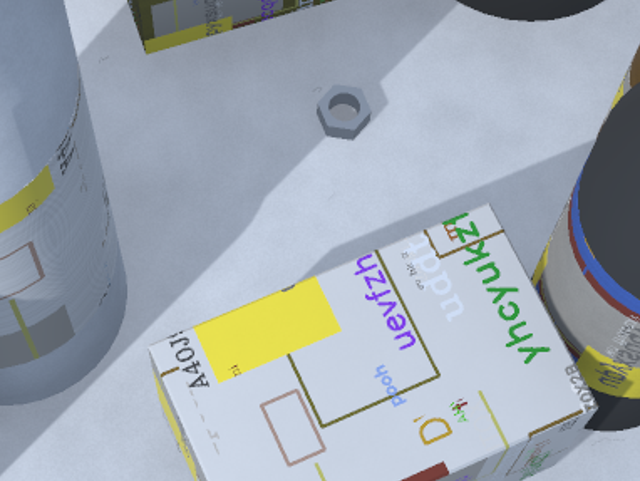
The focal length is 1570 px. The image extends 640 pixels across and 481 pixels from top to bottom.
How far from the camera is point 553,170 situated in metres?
0.538

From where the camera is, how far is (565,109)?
0.547 metres

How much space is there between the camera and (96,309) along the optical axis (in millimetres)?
470

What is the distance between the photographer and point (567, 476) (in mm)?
499

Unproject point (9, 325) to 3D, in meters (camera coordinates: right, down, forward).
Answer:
(-0.086, 0.024, 0.433)

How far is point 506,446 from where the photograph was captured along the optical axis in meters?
0.429

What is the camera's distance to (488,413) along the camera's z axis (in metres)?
0.432

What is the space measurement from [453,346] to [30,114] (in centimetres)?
15.0

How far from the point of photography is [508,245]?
17.75 inches

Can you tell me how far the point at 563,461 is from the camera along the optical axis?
0.501 m

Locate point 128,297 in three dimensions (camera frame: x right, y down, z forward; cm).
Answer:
(-6.3, 1.9, 51.6)

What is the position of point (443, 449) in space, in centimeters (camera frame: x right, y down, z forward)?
(3.4, 5.7, 42.8)

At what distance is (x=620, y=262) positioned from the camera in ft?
1.282
